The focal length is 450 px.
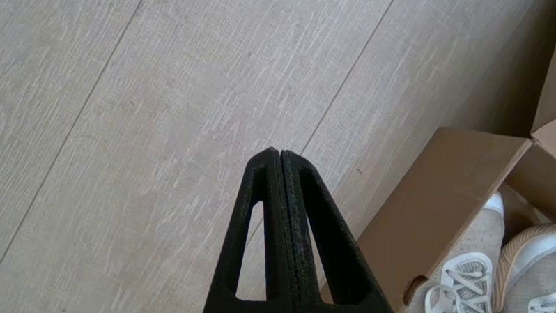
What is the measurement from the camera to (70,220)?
0.423 metres

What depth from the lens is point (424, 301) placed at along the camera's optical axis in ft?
1.396

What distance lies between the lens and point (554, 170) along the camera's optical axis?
406 mm

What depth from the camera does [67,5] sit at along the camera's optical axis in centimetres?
39.5

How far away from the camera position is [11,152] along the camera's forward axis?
402mm

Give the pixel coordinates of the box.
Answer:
(442, 207)

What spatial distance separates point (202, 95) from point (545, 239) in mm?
377

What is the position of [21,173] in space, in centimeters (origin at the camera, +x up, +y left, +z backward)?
(-1.6, 24.7, -40.7)

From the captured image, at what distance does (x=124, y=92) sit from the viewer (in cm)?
41.7

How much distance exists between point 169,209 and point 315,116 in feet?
0.571

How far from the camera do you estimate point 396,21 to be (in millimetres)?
463

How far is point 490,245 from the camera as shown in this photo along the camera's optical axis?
1.510 ft

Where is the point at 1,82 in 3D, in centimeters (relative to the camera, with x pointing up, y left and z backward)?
(6.8, 25.4, -39.2)

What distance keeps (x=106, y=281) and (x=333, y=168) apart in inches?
10.31

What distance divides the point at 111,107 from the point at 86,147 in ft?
0.150
